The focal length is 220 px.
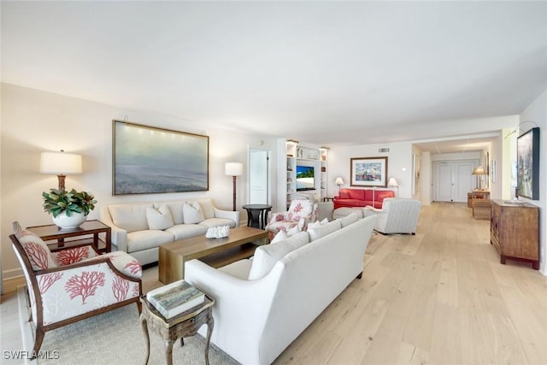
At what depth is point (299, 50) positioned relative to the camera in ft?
6.30

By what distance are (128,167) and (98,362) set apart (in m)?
2.83

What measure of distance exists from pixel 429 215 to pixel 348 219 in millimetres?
6293

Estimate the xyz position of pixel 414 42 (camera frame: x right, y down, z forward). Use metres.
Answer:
(1.13, -1.13, 1.81)

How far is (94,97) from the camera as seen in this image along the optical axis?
10.2 ft

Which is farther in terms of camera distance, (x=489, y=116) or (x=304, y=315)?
(x=489, y=116)

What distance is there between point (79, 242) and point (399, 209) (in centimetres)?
543

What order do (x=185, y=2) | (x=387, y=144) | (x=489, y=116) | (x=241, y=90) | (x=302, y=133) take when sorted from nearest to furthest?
(x=185, y=2)
(x=241, y=90)
(x=489, y=116)
(x=302, y=133)
(x=387, y=144)

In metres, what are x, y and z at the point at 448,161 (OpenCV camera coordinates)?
(8.29, -0.97, 10.65)

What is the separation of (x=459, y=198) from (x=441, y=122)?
824cm

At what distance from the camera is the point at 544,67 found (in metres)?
2.25

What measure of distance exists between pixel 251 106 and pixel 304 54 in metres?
1.59

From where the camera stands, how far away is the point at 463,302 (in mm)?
2256

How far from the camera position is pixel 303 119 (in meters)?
4.21

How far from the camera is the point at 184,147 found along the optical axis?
4328 millimetres

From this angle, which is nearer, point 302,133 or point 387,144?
point 302,133

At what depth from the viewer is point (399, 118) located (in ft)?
13.7

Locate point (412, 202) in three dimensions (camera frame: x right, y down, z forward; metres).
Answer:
(2.87, 0.41, 4.63)

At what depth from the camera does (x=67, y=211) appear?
252cm

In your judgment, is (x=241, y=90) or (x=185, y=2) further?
(x=241, y=90)

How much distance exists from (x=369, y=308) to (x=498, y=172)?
240 inches

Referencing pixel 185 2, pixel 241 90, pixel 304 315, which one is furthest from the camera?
pixel 241 90

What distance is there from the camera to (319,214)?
5.39m
